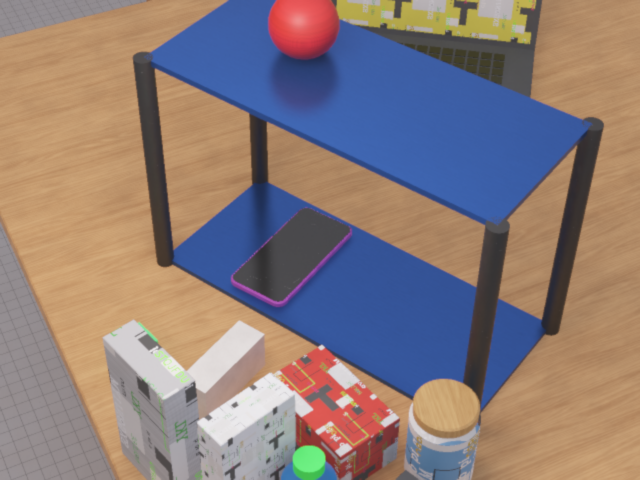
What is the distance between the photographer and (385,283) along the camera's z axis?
1415 mm

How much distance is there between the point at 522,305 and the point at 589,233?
16.0cm

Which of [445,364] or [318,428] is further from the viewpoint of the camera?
[445,364]

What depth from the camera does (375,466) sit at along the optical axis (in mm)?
1218

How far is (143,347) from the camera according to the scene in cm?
110.7

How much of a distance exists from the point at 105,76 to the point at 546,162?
81.3cm

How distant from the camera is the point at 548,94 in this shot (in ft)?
5.588

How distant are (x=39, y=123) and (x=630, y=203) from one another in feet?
2.635

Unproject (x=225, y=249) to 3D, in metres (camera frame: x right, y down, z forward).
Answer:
(-0.115, 0.012, 1.454)

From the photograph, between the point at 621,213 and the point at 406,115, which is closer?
the point at 406,115

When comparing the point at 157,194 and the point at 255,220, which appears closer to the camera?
the point at 157,194

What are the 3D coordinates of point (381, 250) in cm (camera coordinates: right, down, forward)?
(7.5, 1.3, 145.6)

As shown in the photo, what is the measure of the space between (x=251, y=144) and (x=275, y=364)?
0.315m

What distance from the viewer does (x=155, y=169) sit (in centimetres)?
133.5

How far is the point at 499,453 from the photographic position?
4.086 ft

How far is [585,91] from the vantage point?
1.709 meters

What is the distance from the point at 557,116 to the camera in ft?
3.862
